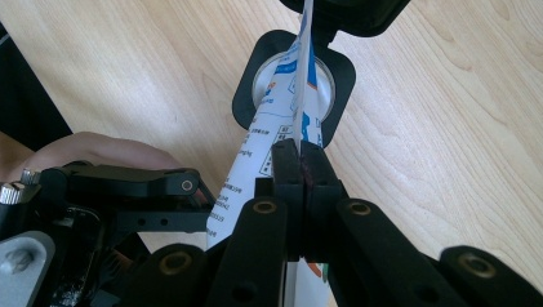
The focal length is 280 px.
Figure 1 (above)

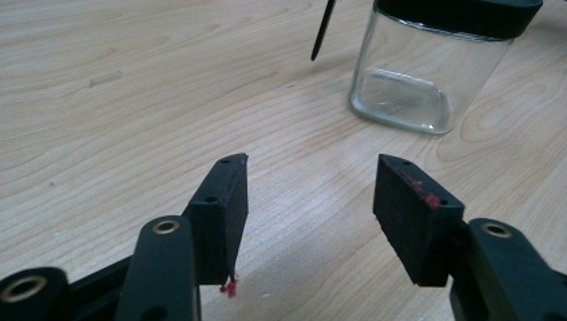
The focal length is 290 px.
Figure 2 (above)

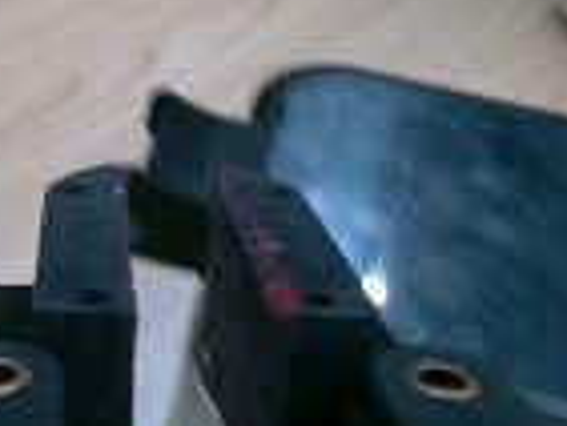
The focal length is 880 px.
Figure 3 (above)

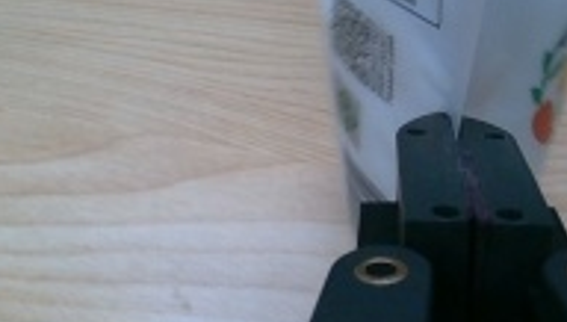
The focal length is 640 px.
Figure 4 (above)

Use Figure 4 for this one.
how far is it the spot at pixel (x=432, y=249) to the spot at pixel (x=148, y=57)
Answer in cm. 18.4 centimeters
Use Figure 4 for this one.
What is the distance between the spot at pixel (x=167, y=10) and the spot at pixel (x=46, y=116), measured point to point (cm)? 6.5 centimeters
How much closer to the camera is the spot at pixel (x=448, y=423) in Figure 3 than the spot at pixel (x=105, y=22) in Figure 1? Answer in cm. 20.4 centimeters
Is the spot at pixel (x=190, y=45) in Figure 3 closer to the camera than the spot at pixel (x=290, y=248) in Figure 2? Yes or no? no
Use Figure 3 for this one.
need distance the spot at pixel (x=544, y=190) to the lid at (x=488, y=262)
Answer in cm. 1.9 centimeters
